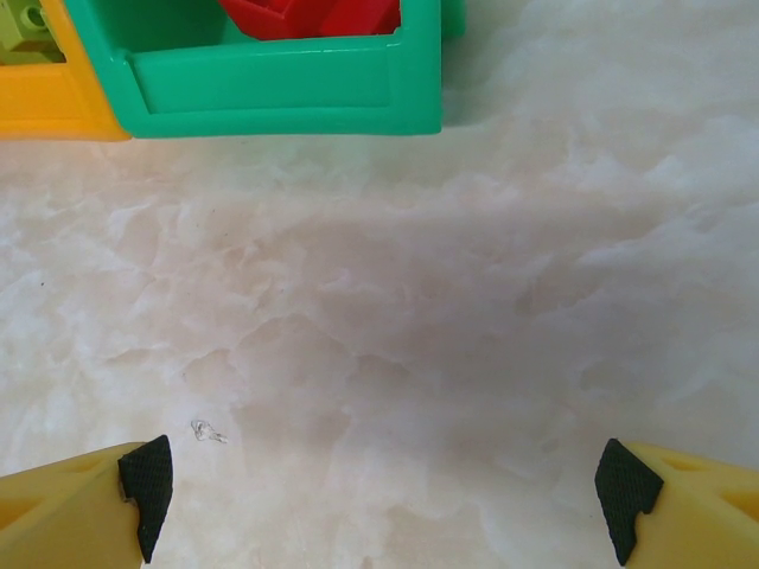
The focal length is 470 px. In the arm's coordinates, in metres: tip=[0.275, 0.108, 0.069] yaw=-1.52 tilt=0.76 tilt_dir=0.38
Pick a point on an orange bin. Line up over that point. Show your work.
Orange bin: pixel (49, 100)
Spot straight below the gripper: (437, 445)
Gap right in the image ~ -0.141 m
Gap up in the image ~ 0.129 m
Image right, in the arm's axes = (cos(yaw), sin(yaw)) = (cos(-1.52), sin(-1.52)) = (0.051, -0.999)
Image up, in the arm's axes = (-sin(yaw), cos(yaw)) = (0.999, 0.051)
Move = gap right * image right + gap up * image up = -0.141 * (0.051, -0.999) + 0.129 * (0.999, 0.051) = (0.122, 0.147) m
New position = tip + move = (0.275, 0.108) + (0.122, 0.147) = (0.397, 0.255) m
Distance to move = sqrt(0.122**2 + 0.147**2) = 0.191 m
Lined up before moving (within 0.02 m)? 0.191 >= 0.02, so no
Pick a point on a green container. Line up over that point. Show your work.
Green container: pixel (180, 74)
Spot straight below the gripper: (437, 445)
Gap right in the image ~ -0.074 m
Gap up in the image ~ 0.121 m
Image right, in the arm's axes = (cos(yaw), sin(yaw)) = (cos(-1.52), sin(-1.52)) = (0.051, -0.999)
Image up, in the arm's axes = (-sin(yaw), cos(yaw)) = (0.999, 0.051)
Move = gap right * image right + gap up * image up = -0.074 * (0.051, -0.999) + 0.121 * (0.999, 0.051) = (0.117, 0.080) m
New position = tip + move = (0.275, 0.108) + (0.117, 0.080) = (0.392, 0.188) m
Distance to move = sqrt(0.117**2 + 0.080**2) = 0.142 m
Lined up before moving (within 0.02 m)? 0.142 >= 0.02, so no
